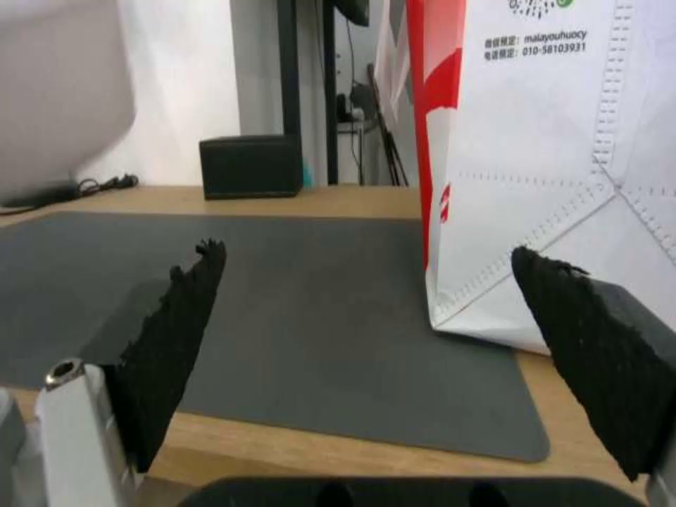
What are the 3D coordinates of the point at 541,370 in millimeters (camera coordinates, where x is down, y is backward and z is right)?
(67, -267, 156)

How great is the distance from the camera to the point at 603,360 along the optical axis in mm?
86

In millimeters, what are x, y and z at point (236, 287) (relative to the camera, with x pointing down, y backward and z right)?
(29, -397, -121)

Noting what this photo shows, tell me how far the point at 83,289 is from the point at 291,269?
24.8 cm

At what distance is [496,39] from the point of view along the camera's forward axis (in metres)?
0.223

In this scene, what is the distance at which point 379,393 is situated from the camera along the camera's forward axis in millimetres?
252

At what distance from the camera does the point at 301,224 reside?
587 mm

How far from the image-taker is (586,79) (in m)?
0.204

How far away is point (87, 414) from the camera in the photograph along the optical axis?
0.067m

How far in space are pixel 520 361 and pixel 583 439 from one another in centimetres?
6.7

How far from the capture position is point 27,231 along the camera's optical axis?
1.982 ft

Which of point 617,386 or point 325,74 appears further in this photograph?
point 325,74

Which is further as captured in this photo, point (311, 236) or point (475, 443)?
point (311, 236)

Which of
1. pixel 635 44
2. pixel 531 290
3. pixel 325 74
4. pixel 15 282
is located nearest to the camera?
pixel 531 290

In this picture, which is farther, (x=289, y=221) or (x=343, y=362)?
(x=289, y=221)

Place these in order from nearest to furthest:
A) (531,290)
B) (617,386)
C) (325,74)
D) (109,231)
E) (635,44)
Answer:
1. (617,386)
2. (531,290)
3. (635,44)
4. (109,231)
5. (325,74)

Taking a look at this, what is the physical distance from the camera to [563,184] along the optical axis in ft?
0.718

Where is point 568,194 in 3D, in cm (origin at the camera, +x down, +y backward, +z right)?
(-2.9, -21.9, 14.6)

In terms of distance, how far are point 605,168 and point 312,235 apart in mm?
389

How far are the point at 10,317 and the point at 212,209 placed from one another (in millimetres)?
361

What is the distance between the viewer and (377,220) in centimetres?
59.8

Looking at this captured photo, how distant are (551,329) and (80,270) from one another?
1.770ft

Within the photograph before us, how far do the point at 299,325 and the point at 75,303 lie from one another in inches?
10.31
